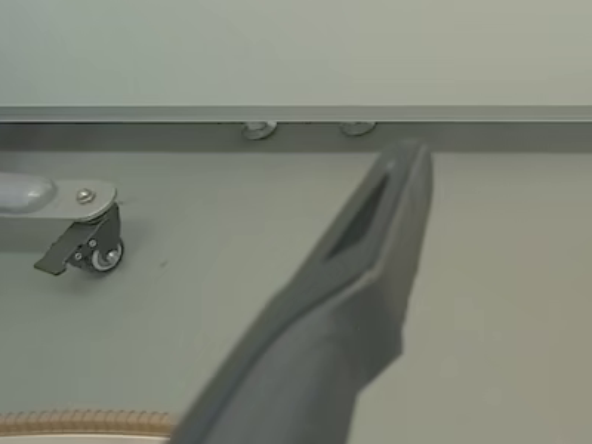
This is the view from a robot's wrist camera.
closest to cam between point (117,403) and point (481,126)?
point (117,403)
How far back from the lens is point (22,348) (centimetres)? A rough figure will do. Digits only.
75
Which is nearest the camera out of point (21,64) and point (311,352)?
point (311,352)
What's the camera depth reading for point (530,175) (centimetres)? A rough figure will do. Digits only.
71
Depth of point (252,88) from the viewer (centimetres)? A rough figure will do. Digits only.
75
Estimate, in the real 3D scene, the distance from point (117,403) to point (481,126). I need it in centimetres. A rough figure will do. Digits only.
42
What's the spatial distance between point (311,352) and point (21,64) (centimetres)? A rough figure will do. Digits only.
80
